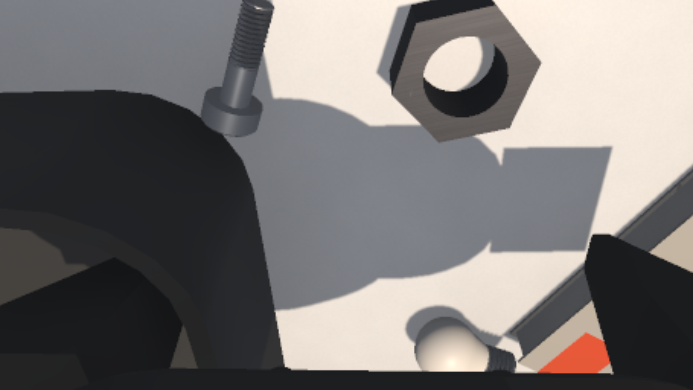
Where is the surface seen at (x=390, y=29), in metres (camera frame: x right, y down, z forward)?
(0.012, -0.044, 0.137)

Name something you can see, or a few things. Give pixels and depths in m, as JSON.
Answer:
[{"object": "bulb", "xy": [457, 349], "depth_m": 0.178}, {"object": "bolt", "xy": [241, 72], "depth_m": 0.134}, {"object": "nut", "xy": [477, 99], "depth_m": 0.137}]

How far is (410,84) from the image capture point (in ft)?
0.418

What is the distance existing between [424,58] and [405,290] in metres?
0.093

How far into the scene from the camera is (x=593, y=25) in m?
0.134

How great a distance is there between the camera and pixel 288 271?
18.6 cm

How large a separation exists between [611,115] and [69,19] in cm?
15.0

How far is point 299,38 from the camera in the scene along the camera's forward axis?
14.0 cm

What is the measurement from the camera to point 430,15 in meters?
0.121

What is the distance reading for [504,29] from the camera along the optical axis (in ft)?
0.390

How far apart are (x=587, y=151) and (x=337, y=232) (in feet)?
0.271

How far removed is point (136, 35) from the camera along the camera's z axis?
0.464 ft

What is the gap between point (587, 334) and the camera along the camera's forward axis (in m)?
0.179

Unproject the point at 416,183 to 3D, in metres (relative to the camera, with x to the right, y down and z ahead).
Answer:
(0.022, -0.004, 0.164)
